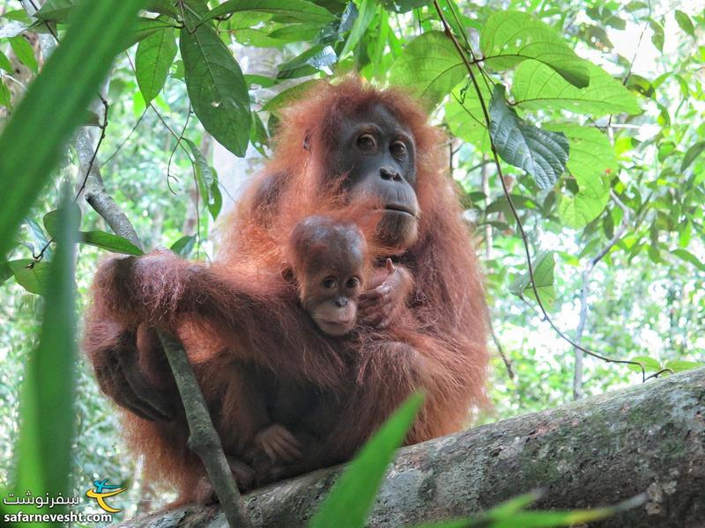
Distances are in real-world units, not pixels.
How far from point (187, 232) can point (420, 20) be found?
171 inches

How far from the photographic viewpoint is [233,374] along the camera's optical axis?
8.16ft

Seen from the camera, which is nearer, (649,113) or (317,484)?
(317,484)

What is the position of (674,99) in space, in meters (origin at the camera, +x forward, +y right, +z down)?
(7.16, 2.99, -1.53)

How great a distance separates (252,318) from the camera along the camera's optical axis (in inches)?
92.0

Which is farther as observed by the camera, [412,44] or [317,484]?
[412,44]

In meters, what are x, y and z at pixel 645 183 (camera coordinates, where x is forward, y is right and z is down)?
(4.87, 1.85, -0.51)

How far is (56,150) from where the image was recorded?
0.42 metres

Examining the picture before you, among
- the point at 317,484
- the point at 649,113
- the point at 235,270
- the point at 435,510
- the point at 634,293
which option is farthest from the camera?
the point at 634,293

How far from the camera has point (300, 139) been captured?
10.9ft

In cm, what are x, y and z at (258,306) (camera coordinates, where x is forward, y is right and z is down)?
(236, -29, 13)

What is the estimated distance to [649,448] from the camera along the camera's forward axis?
1396 millimetres

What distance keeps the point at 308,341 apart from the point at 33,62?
4.38ft

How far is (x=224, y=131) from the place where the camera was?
7.23 ft

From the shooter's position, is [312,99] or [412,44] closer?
[412,44]

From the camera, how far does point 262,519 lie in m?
2.04

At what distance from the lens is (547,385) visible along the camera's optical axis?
8391 mm

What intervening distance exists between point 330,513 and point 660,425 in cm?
115

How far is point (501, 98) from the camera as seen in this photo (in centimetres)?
254

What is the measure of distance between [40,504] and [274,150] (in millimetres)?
3078

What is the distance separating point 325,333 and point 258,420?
35 centimetres

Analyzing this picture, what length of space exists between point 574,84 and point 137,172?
7670mm

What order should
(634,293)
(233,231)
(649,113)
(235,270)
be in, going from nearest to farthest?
(235,270), (233,231), (649,113), (634,293)
